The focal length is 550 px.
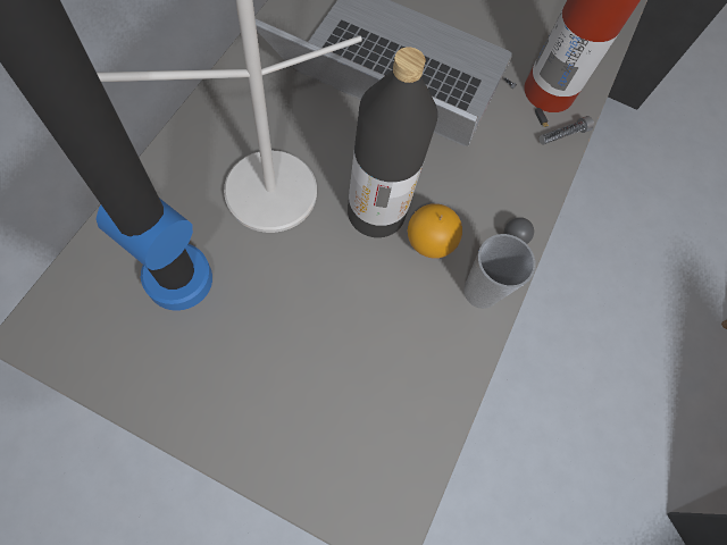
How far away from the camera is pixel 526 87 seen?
3.029ft

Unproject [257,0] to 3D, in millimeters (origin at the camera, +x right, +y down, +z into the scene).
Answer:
(-418, -1071, 2156)

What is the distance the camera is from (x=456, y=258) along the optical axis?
0.803 m

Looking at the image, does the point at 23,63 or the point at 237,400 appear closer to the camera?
the point at 23,63

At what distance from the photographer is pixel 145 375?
2.308 ft

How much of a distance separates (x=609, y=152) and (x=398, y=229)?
1529 mm

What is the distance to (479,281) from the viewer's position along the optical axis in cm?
69.6

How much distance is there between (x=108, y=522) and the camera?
1433mm

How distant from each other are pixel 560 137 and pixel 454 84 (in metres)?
0.193

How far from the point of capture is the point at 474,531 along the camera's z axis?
4.914 feet

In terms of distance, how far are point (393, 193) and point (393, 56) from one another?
354 mm

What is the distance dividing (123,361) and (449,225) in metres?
0.464

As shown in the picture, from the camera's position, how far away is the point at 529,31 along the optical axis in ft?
3.233

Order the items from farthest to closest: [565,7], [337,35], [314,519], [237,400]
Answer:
[337,35] > [565,7] > [237,400] > [314,519]

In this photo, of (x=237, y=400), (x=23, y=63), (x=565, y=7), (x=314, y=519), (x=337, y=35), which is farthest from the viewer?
(x=337, y=35)

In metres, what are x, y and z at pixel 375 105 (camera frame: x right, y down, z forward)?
(0.013, -0.177, 0.577)

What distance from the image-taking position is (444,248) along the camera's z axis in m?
0.749

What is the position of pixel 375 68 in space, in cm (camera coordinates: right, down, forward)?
(2.0, -33.8, 90.7)

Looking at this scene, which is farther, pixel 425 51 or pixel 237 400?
pixel 425 51

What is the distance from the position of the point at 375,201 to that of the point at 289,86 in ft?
1.027

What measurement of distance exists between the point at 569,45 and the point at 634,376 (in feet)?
4.074

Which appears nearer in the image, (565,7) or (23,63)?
(23,63)

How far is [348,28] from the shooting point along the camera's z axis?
935 mm
